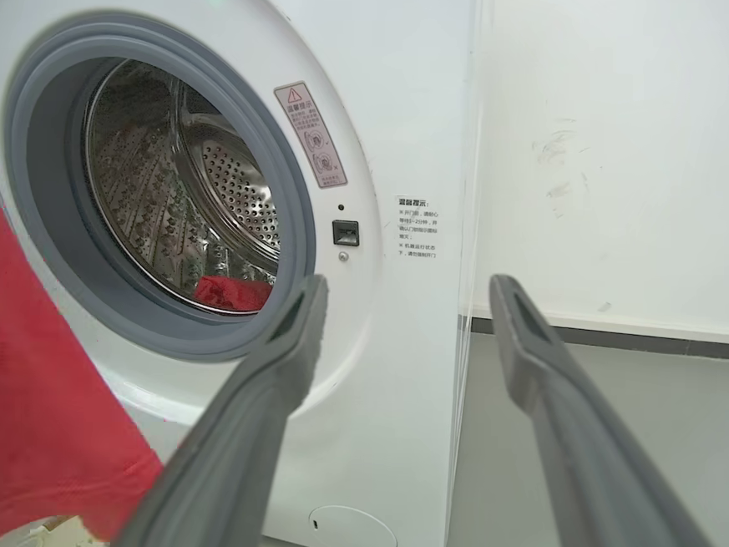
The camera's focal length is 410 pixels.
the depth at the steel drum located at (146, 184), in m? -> 0.662 meters
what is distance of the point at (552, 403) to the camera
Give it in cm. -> 7.5 centimeters
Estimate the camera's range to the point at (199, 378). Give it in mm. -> 503 millimeters
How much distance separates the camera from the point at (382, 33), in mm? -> 263 millimeters
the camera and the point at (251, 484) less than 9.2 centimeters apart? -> Yes
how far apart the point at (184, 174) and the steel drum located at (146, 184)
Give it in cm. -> 10.1 centimeters
